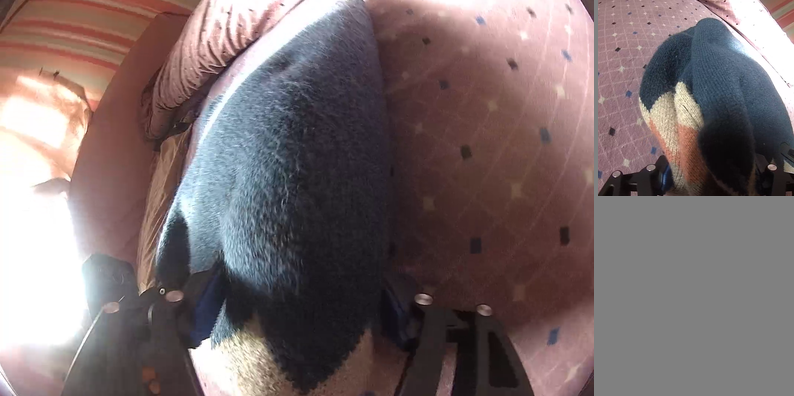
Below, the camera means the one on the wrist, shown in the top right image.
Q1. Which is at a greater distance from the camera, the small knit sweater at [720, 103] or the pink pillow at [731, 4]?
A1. pink pillow

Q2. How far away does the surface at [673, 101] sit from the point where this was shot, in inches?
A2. 3.8

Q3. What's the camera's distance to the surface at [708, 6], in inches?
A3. 15.9

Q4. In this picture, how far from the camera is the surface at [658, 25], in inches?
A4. 8.4

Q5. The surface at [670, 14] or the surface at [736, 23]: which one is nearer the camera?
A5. surface at [670, 14]

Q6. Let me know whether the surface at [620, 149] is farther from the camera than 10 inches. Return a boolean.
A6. False

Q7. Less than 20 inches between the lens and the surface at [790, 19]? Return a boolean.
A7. False

